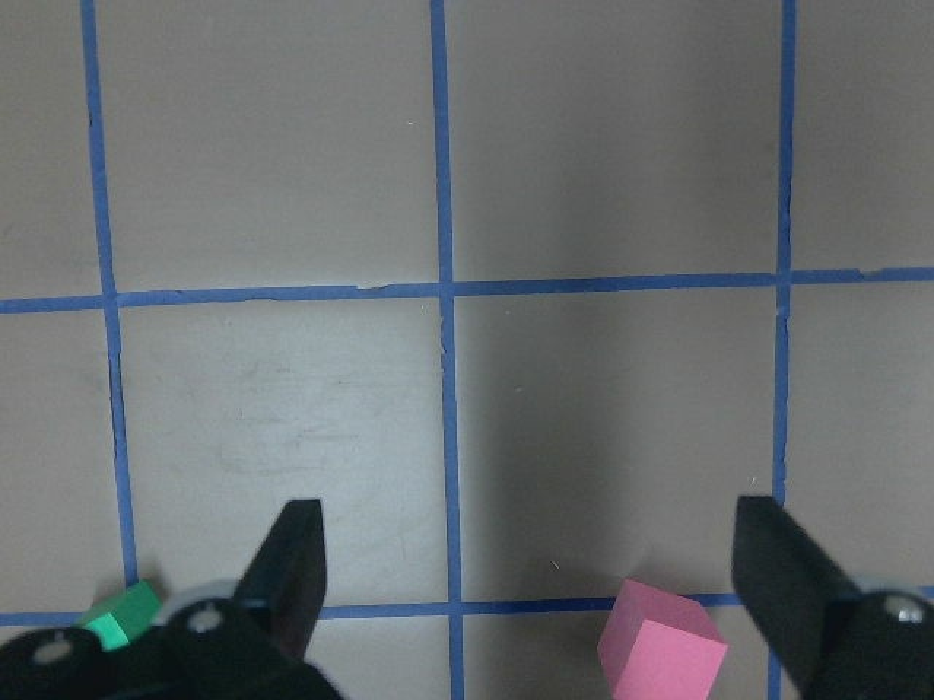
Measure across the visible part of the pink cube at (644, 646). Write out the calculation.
Real size: about 8.2 cm
Endpoints: (603, 632), (719, 672)
Size in the image = sqrt((719 - 603)^2 + (672 - 632)^2) = 123 px
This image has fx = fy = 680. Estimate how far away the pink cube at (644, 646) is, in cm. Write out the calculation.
Distance from the camera = focal length * real size / size in the image = 680 * 8.2 / 123 = 45.3 cm
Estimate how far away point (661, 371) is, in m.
0.487
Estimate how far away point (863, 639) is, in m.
0.092
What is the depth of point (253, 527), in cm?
49.6
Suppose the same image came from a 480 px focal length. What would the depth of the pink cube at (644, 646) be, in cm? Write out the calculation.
Distance from the camera = focal length * real size / size in the image = 480 * 8.2 / 123 = 32.0 cm
